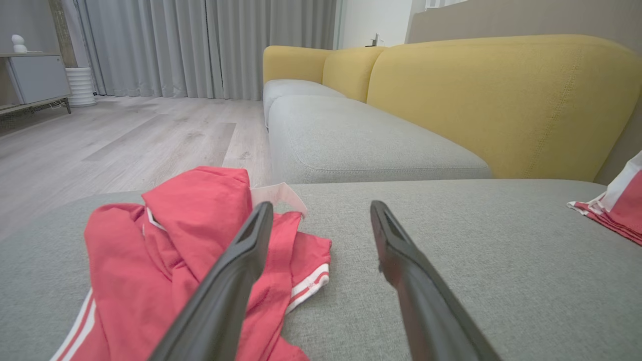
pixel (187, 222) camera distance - 0.17 metres
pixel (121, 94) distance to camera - 2.97 metres
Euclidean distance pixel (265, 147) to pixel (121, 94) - 2.69 metres
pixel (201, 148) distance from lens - 1.54 metres
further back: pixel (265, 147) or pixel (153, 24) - pixel (153, 24)
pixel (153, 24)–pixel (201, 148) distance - 2.36 metres
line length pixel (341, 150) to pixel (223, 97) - 3.23 metres
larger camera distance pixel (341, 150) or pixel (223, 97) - pixel (223, 97)
